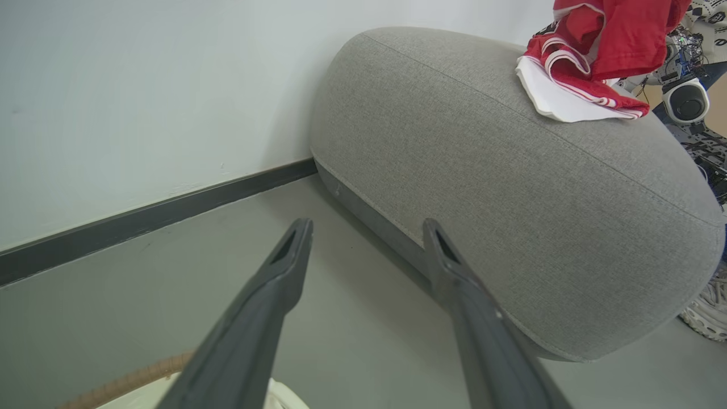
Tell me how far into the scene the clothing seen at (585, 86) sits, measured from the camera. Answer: about 329 millimeters
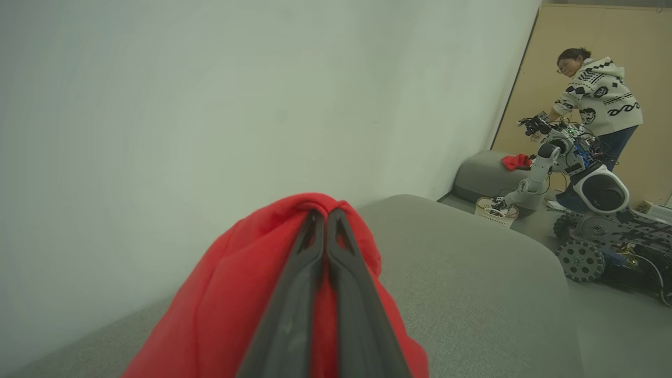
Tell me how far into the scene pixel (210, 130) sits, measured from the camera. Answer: about 324 millimeters
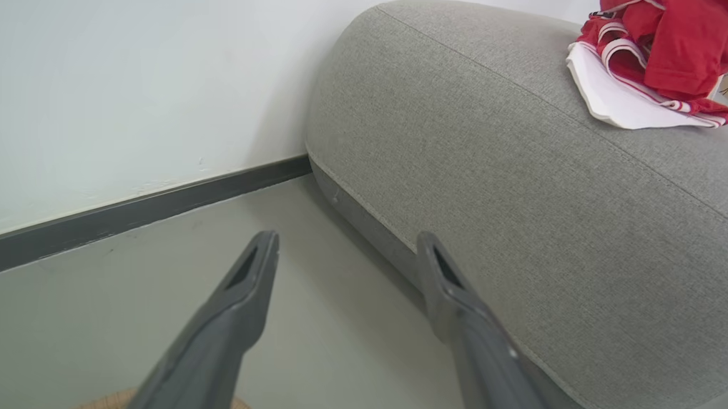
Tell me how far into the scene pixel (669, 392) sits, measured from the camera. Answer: about 302 millimeters
